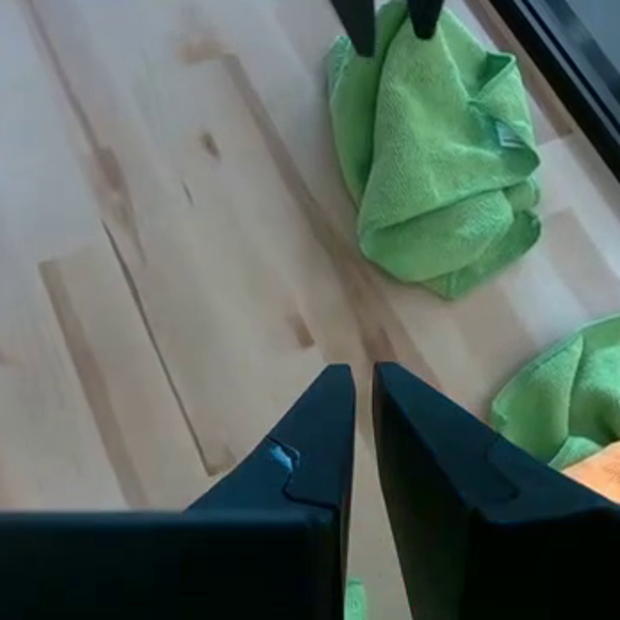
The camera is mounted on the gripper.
what sideways move puts the gripper in line with the green towel seen at x=439, y=159? Right by 64 mm
Along the gripper's axis, how far is the green towel seen at x=439, y=159 ahead of the jaws? About 272 mm
